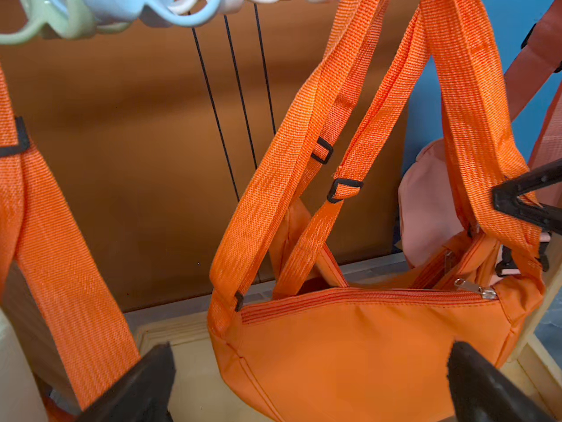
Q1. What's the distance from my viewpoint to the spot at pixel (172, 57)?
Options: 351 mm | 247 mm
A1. 351 mm

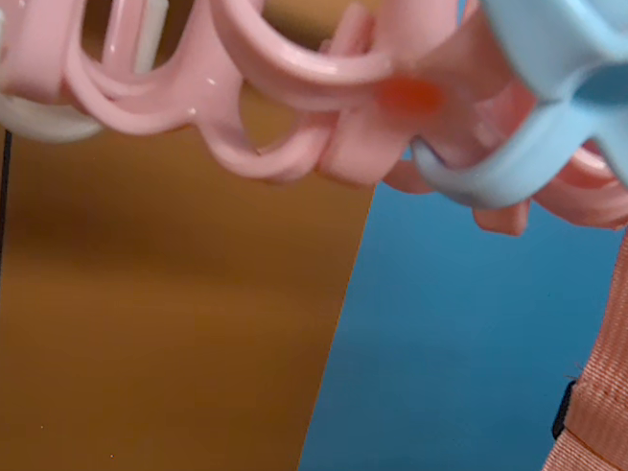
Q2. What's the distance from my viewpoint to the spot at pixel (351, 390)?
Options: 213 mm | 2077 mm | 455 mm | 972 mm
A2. 455 mm

